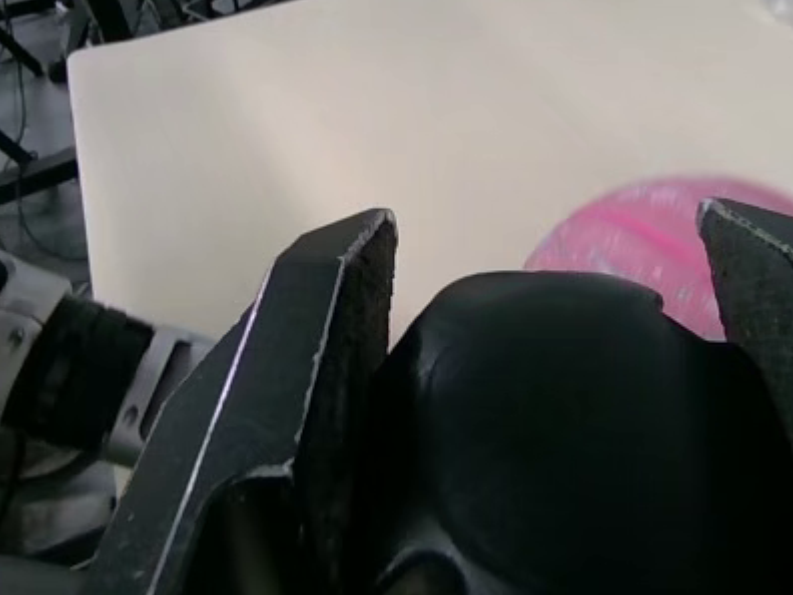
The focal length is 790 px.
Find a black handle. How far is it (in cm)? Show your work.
Position in the image: (571, 457)
Edge pixels: (371, 469), (791, 469)
Size in pixels = 791 − 371 = 420 px
Real size ≈ 3.8 cm
Depth = focal length × real size / size in pixels = 790 × 3.8 / 420 = 7.1 cm
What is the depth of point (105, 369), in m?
0.322
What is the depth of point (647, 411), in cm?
7.0
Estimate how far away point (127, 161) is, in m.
0.634
